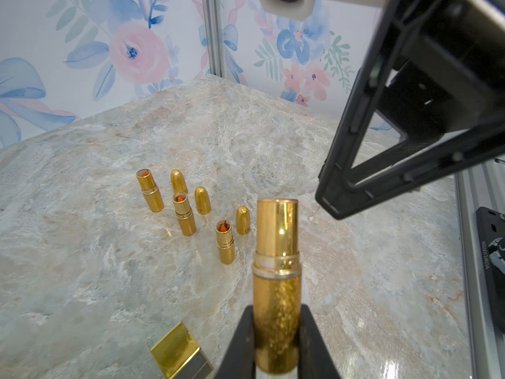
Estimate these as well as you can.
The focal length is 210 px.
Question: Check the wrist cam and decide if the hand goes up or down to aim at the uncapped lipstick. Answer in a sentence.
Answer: To point straight at the uncapped lipstick, the robot's hand shifts in its camera picture up.

